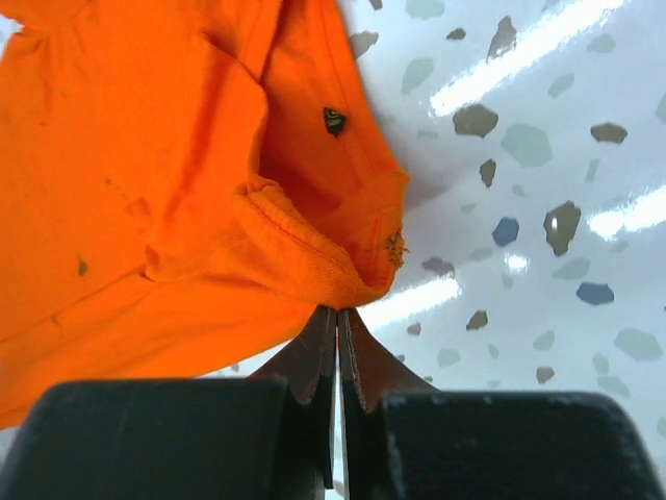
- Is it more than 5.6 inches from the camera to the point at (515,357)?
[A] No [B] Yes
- B
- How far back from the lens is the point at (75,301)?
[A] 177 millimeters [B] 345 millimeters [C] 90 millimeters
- B
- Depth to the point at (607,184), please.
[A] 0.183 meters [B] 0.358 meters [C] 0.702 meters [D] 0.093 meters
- A
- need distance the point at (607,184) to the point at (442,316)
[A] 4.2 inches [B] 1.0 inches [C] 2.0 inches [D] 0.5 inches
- A
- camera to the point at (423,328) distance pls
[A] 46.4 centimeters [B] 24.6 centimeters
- B
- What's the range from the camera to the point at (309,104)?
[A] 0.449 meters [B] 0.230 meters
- B
